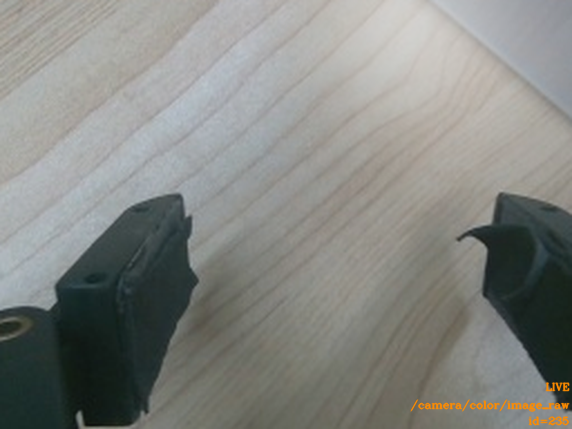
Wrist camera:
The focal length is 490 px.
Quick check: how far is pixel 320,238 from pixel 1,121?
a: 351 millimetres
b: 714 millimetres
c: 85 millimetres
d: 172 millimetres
c

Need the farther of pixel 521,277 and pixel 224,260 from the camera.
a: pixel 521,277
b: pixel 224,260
b

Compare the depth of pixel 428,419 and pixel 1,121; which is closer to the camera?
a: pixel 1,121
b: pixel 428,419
b

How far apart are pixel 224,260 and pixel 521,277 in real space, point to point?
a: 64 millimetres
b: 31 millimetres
a

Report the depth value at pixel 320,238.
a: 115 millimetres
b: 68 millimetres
a

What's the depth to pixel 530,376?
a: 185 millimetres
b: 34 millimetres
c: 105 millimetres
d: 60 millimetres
c

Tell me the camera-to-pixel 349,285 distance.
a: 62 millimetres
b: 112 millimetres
b

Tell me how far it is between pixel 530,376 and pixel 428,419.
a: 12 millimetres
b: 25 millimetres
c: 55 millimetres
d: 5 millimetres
b

